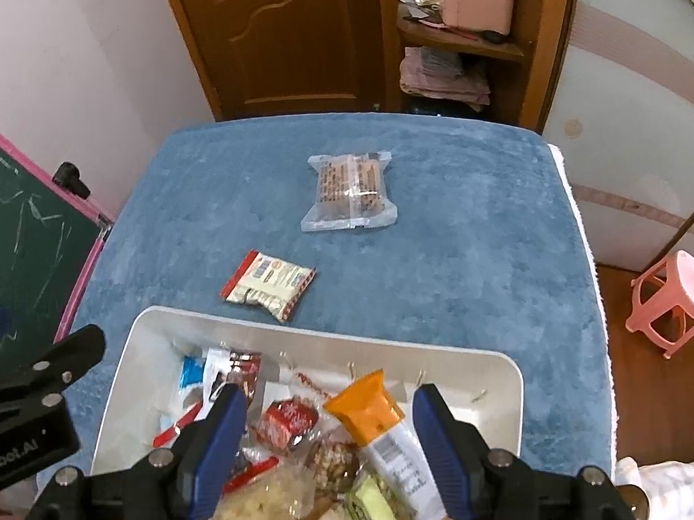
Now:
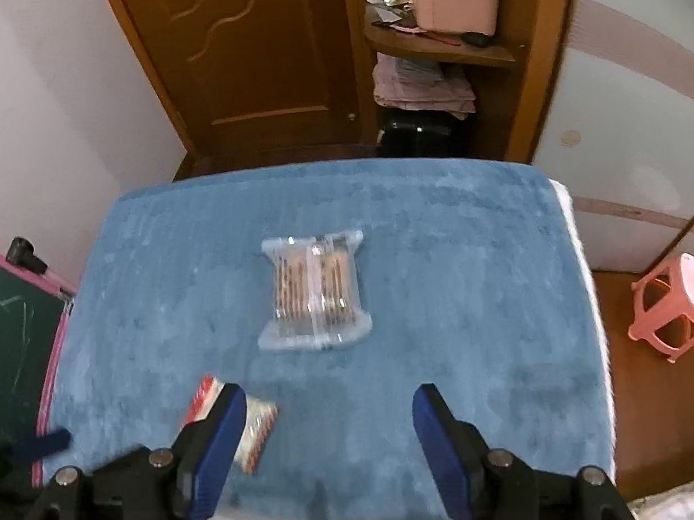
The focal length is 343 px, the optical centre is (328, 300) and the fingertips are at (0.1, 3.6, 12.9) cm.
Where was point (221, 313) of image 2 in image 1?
[269, 207]
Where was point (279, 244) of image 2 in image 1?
[324, 157]
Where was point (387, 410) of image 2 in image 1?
[408, 279]
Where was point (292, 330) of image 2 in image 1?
[331, 216]
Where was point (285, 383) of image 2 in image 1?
[321, 255]
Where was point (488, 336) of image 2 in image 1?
[492, 234]
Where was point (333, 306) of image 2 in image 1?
[368, 194]
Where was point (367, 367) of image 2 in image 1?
[392, 247]
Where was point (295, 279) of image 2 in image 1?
[337, 175]
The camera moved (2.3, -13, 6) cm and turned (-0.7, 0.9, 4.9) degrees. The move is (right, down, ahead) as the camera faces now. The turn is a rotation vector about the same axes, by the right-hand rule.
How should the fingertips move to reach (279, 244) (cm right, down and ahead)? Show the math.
Same point in image 1: (324, 157)
Lens distortion: too large to triangulate
Depth ≈ 34.5 cm
Right of the camera = (x − centre x) × depth / focal length = (279 − 328) × 34.5 / 343 = -4.9 cm
Down from the camera = (y − centre y) × depth / focal length = (244 − 300) × 34.5 / 343 = -5.6 cm
Offset = (right, down, depth) − fingertips = (-4.9, -5.6, 34.5) − (0.1, 3.6, 12.9) = (-5.0, -9.2, 21.6) cm
Between the fingers? no
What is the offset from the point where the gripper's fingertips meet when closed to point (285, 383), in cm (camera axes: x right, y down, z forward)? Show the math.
Same point in image 1: (321, 255)
Lens distortion: small
With the camera's turn undone = (321, 255) rotated by (0.7, -0.9, -4.9) degrees = (312, 252)
Disparity in y = 252 − 383 = -131 px
Pixels from centre = 252 − 300 = -48 px
Depth = (focal length × move down − pixels from centre × move ahead) / disparity = (343 × (-13) − (-48) × 6) / (-131) = (-4459 − (-288)) / (-131) = -4171 / (-131) = 31.8 cm
Right of the camera ≈ -4.1 cm
Down from the camera ≈ 7.9 cm
Offset = (right, down, depth) − fingertips = (-4.1, 7.9, 31.8) − (0.1, 3.6, 12.9) = (-4.2, 4.3, 18.9) cm
Between the fingers? no
